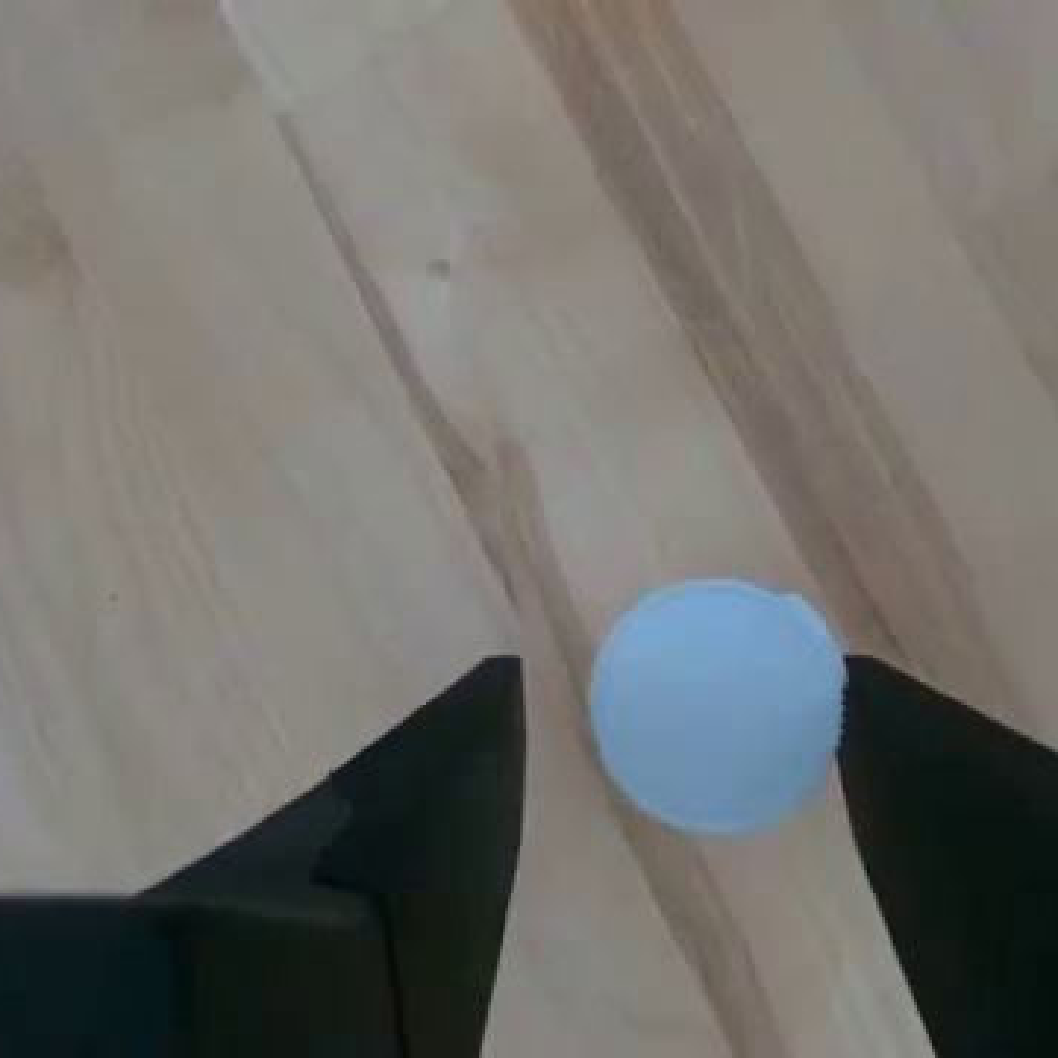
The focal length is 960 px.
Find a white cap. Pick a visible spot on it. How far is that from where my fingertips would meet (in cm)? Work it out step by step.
Where the fingertips would meet: at (686, 704), depth ≈ 11.0 cm
White cap: at (718, 677), depth ≈ 10.1 cm
Ahead = object depth - fingertip depth = 10.1 - 11.0 = -0.9 cm
Right of the fingertips ≈ 0.3 cm
Down from the fingertips ≈ -0.4 cm
Total distance = sqrt(ahead^2 + right^2 + down^2) = sqrt((-0.9)^2 + 0.3^2 + (-0.4)^2) = 1.0 cm
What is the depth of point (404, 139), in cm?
17.0
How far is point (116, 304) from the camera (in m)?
0.176
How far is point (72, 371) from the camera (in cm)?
17.7
